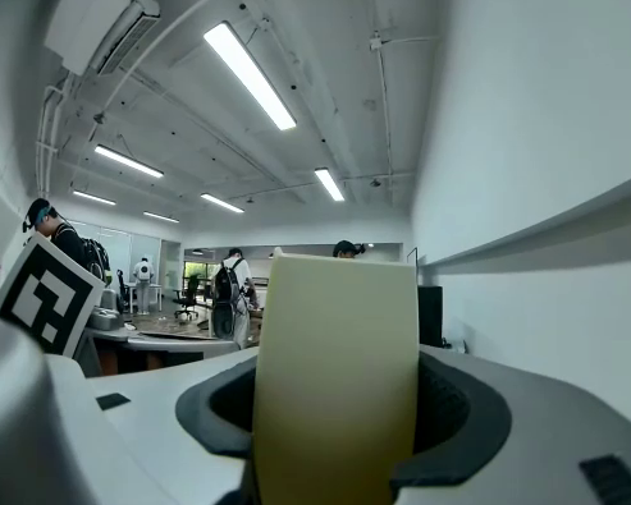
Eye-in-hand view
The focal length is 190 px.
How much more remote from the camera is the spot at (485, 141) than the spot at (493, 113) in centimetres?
12.8
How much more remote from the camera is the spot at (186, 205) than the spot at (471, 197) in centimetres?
458.7
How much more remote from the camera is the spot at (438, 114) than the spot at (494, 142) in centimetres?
72.5
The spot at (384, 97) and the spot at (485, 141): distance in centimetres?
123.4
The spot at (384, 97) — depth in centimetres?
144.6
